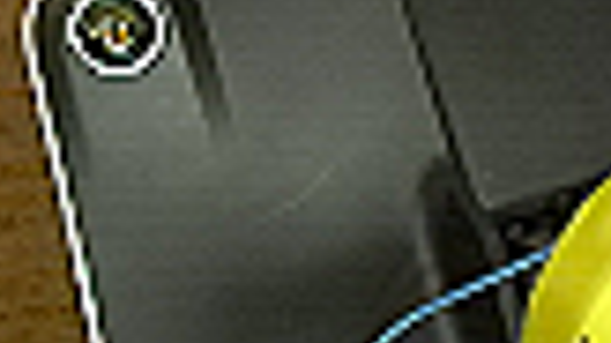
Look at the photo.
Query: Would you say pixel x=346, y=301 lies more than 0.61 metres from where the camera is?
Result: No
